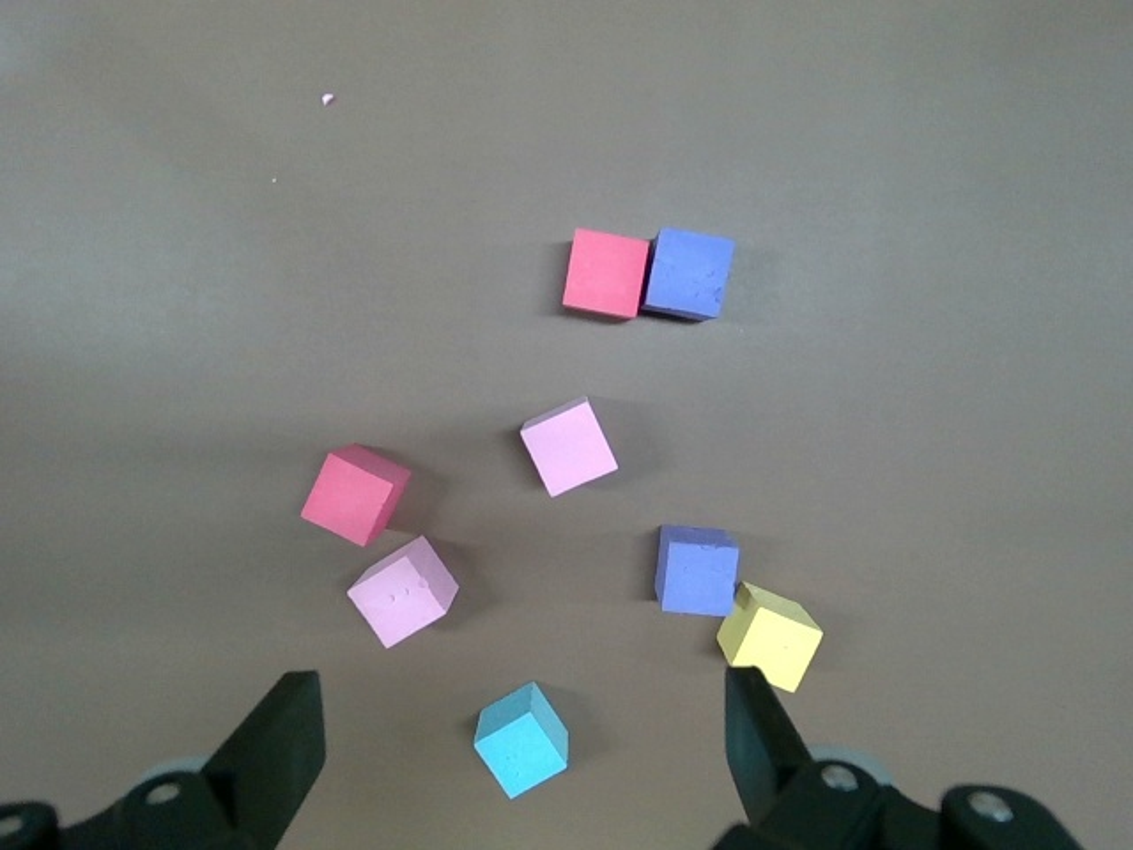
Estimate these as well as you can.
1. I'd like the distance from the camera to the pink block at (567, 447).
0.546 m.
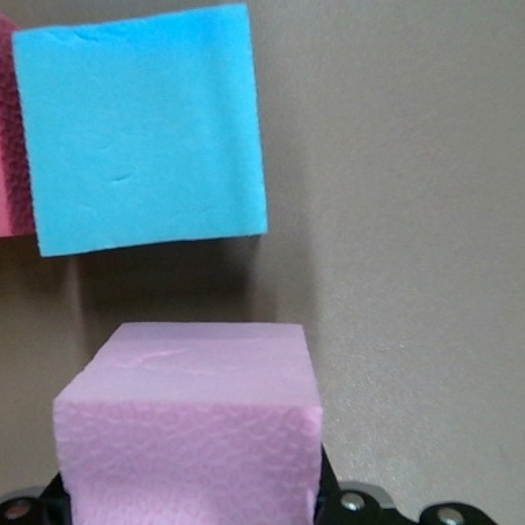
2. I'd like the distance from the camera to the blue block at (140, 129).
0.133 m.
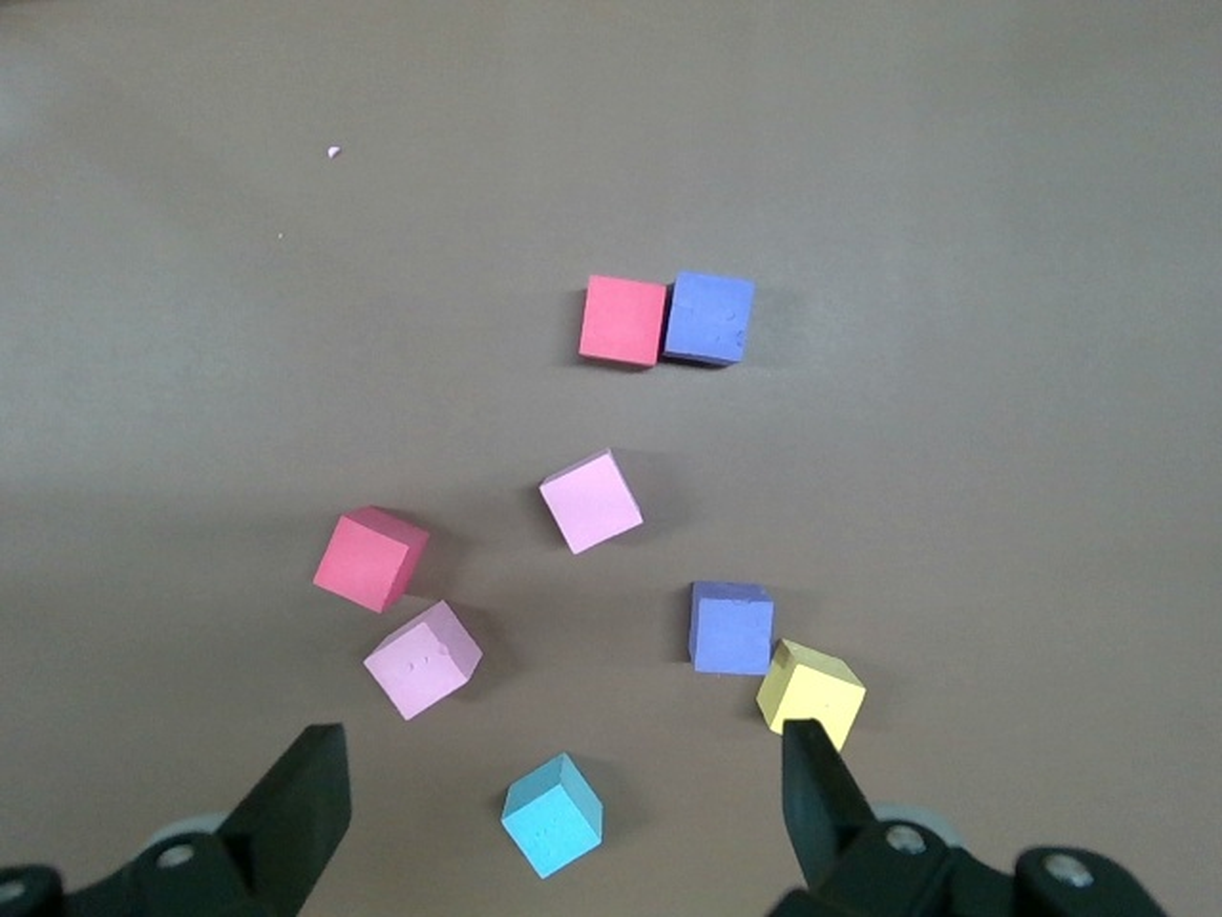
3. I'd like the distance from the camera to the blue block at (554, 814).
0.591 m.
